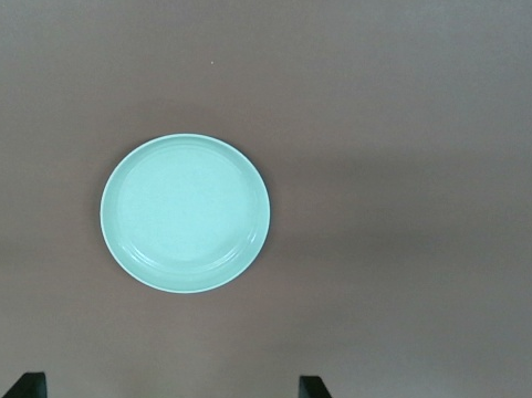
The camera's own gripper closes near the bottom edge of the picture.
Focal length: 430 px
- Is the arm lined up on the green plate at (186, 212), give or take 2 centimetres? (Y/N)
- N.
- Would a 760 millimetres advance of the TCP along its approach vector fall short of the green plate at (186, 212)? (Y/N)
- N.
